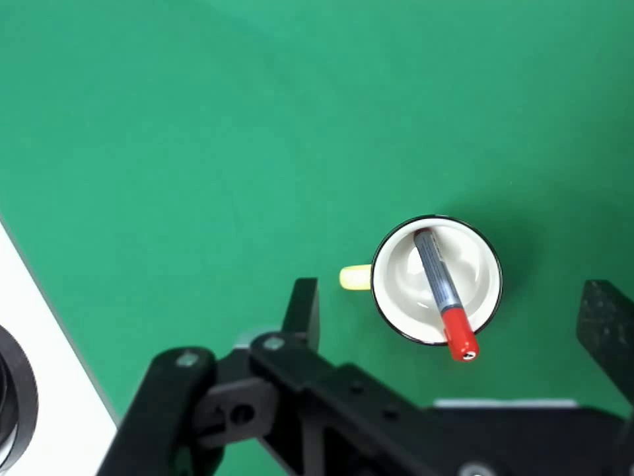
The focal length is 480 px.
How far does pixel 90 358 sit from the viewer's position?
53.6cm

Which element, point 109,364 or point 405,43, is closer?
point 405,43

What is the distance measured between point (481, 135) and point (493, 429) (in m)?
0.360

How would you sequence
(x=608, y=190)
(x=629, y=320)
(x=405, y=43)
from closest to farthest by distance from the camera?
(x=629, y=320) < (x=608, y=190) < (x=405, y=43)

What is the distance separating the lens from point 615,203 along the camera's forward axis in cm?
37.9

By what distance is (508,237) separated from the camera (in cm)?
40.4

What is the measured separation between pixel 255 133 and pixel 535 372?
1.095ft

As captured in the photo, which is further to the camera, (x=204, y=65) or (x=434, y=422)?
(x=204, y=65)

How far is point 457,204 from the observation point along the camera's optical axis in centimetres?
41.6

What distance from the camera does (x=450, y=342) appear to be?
329 mm

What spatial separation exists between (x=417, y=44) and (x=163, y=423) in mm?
405

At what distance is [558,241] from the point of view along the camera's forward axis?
0.392 meters

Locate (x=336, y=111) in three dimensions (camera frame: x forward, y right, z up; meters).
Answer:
(0.445, 0.018, 0.116)

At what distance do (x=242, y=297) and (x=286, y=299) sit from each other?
46 mm

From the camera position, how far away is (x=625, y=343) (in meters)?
0.126

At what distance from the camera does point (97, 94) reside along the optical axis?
0.518 m

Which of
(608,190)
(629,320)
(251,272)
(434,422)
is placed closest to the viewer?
(434,422)

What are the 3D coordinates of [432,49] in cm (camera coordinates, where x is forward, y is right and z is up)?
(41.8, 10.2, 16.5)

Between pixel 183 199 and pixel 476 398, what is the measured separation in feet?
1.099

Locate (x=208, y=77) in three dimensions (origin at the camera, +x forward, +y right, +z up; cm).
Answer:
(48.1, -10.4, 15.5)

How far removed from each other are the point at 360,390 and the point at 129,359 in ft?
1.591

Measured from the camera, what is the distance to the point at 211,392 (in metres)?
0.109

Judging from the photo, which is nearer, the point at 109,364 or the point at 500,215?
the point at 500,215
